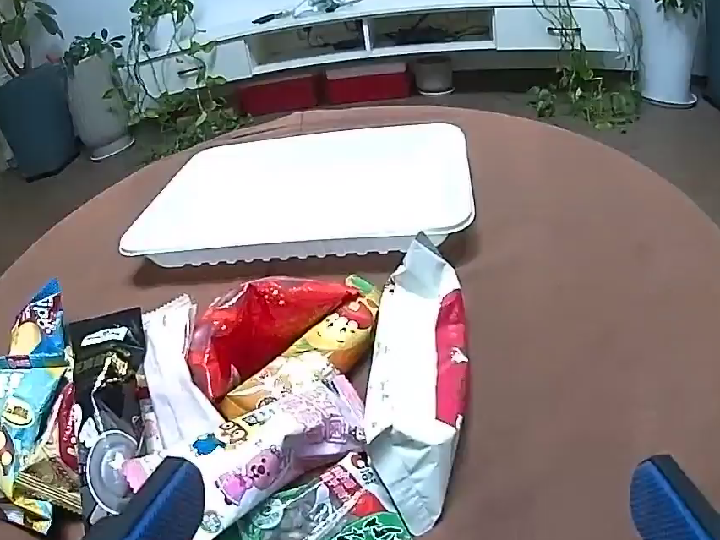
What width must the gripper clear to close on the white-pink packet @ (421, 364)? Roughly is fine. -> 50 mm.
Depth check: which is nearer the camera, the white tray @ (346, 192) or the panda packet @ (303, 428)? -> The panda packet.
